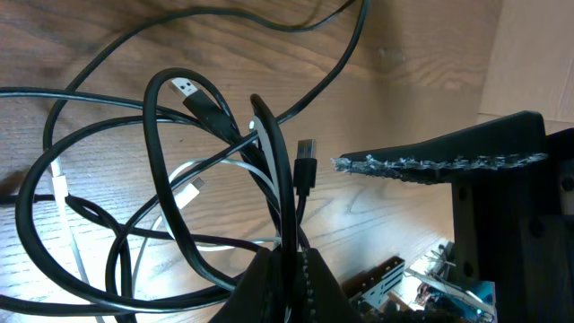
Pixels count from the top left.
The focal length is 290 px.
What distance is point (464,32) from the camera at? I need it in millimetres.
643 mm
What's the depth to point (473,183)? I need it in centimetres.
14.9 cm
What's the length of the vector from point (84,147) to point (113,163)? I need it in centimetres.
2.4 cm
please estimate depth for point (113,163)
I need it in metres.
0.243 m
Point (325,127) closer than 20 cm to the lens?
Nope
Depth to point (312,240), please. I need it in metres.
0.453 m
